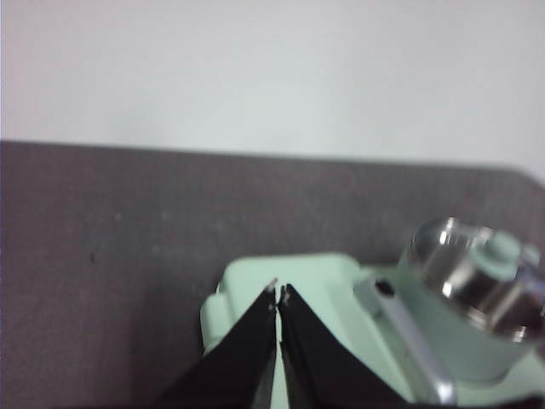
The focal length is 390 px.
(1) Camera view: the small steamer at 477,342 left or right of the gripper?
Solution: Right, I think.
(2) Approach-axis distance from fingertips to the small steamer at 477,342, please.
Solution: The small steamer at 477,342: 18.5 cm.
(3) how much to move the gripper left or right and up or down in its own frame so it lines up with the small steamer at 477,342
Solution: The gripper should go 18.1 cm to the right and 17.2 cm down.
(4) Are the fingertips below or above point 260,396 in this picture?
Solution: The fingertips appear above point 260,396 in the picture.
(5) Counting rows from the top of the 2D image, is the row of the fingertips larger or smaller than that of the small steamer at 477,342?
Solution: The row number is smaller for the fingertips.
